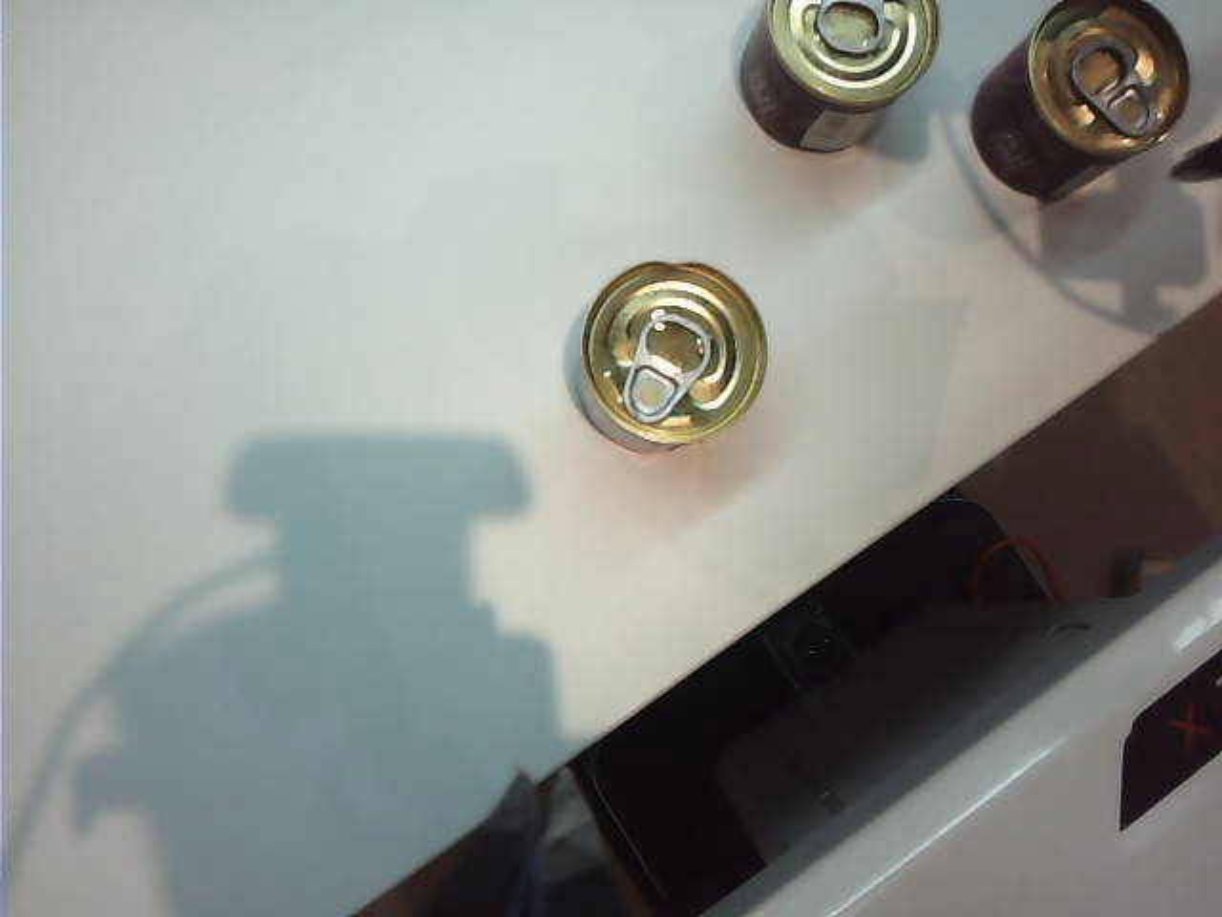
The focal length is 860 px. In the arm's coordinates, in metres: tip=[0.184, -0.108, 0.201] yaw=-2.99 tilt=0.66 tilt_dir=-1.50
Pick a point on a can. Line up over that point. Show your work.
Can: at (1093, 90)
Where the gripper would land: (558, 666)
Error right in the image ~ 0.161 m
Error up in the image ~ 0.182 m
Image right, in the arm's axes = (cos(yaw), sin(yaw)) = (cos(-2.99), sin(-2.99)) = (-0.989, -0.151)
Image up, in the arm's axes = (-sin(yaw), cos(yaw)) = (0.151, -0.989)
Move = error right * image right + error up * image up = 0.161 * (-0.989, -0.151) + 0.182 * (0.151, -0.989) = (-0.132, -0.204) m
Target = tip + move = (0.184, -0.108) + (-0.132, -0.204) = (0.052, -0.312) m
Distance to move = sqrt((-0.132)**2 + (-0.204)**2) = 0.243 m
Lined up before the move (within 0.02 m)? 0.243 >= 0.02, so no
